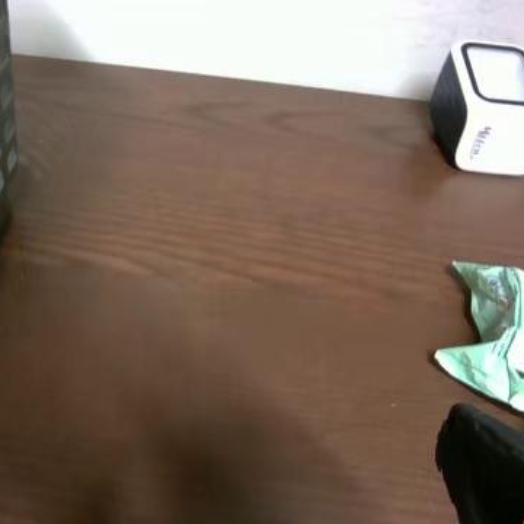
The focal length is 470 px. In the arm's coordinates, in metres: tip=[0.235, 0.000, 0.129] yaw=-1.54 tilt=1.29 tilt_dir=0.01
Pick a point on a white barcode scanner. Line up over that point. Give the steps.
White barcode scanner: pixel (491, 108)
Where the gripper would land: below the image
Gap right in the image: about 0.258 m
Gap up in the image: about 0.358 m
Image right, in the arm's axes = (cos(yaw), sin(yaw)) = (cos(-1.54), sin(-1.54)) = (0.031, -1.000)
Image up, in the arm's axes = (-sin(yaw), cos(yaw)) = (1.000, 0.031)
Move = gap right * image right + gap up * image up = 0.258 * (0.031, -1.000) + 0.358 * (1.000, 0.031) = (0.366, -0.247) m
Goal = tip + move = (0.235, 0.000) + (0.366, -0.247) = (0.601, -0.247) m
Length of the move = sqrt(0.366^2 + (-0.247)^2) = 0.442 m
Lined up before the move (within 0.02 m)? 0.442 >= 0.02, so no
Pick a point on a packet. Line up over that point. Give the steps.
Packet: pixel (517, 368)
Where the gripper would land: below the image
Gap right in the image: about 0.185 m
Gap up in the image: about 0.108 m
Image right, in the arm's axes = (cos(yaw), sin(yaw)) = (cos(-1.54), sin(-1.54)) = (0.031, -1.000)
Image up, in the arm's axes = (-sin(yaw), cos(yaw)) = (1.000, 0.031)
Move = gap right * image right + gap up * image up = 0.185 * (0.031, -1.000) + 0.108 * (1.000, 0.031) = (0.114, -0.182) m
Goal = tip + move = (0.235, 0.000) + (0.114, -0.182) = (0.349, -0.182) m
Length of the move = sqrt(0.114^2 + (-0.182)^2) = 0.215 m
Lined up before the move (within 0.02 m)? 0.215 >= 0.02, so no
